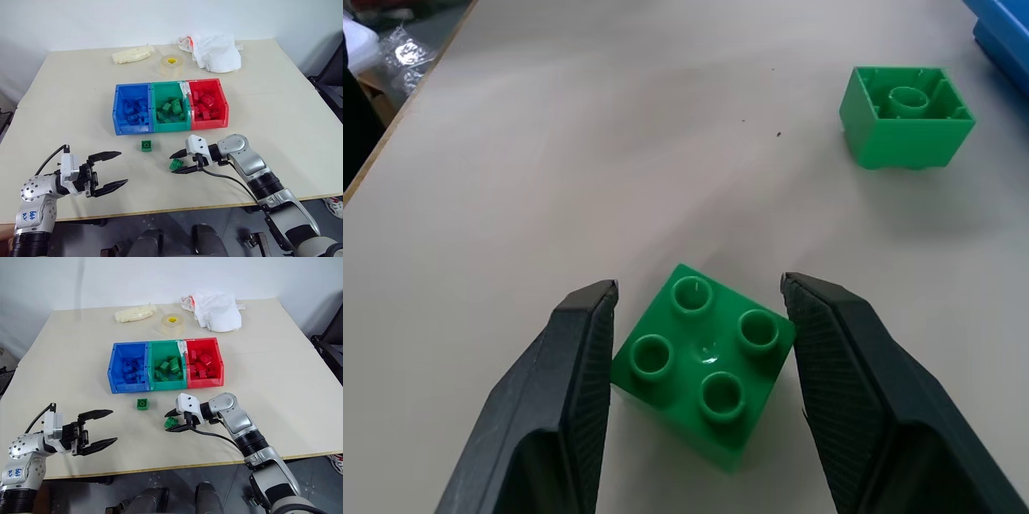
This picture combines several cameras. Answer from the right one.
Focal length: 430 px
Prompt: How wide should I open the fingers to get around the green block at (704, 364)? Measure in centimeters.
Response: Approximately 3.2 cm.

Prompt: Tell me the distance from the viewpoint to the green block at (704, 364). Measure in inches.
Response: Estimated at 3.5 in.

